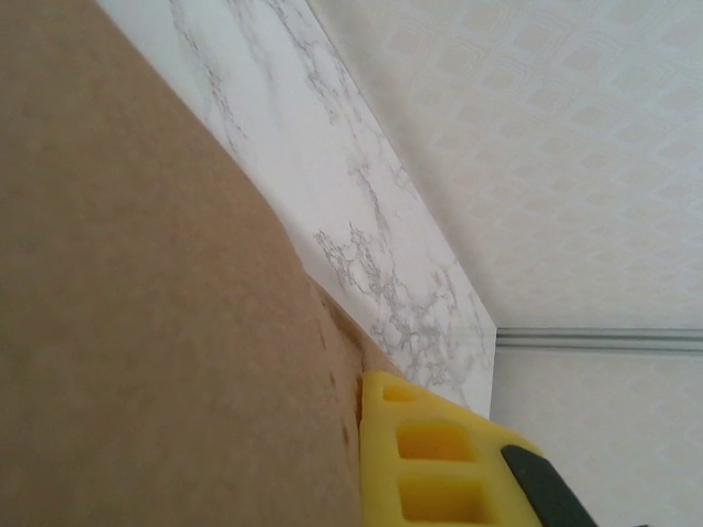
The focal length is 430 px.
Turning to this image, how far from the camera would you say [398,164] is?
19.26 inches

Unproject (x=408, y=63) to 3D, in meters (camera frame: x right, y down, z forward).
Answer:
(0.055, -0.194, 0.418)

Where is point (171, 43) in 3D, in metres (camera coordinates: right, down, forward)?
(-0.102, -0.125, 0.243)

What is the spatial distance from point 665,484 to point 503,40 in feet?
2.198

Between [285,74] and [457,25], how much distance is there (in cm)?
16.2

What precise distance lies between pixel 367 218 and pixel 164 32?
0.770 ft

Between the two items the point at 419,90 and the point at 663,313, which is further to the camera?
the point at 663,313

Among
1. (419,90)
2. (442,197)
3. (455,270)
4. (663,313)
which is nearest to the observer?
(419,90)

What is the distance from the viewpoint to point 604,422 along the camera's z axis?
714mm

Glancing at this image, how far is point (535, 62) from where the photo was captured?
15.01 inches

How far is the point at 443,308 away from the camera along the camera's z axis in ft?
1.921

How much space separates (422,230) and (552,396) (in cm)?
45.7

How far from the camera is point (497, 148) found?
0.478m

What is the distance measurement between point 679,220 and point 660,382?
346 mm

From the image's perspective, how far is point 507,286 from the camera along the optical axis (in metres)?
0.725

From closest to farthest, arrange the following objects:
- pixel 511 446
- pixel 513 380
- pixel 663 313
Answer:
pixel 511 446
pixel 663 313
pixel 513 380

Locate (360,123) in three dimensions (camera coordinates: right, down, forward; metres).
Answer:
(0.009, -0.137, 0.423)

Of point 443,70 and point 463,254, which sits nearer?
point 443,70

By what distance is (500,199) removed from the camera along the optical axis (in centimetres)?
54.5

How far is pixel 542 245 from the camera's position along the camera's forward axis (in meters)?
0.606

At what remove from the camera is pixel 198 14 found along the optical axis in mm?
261

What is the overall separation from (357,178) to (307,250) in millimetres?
110

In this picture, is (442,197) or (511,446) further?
(442,197)
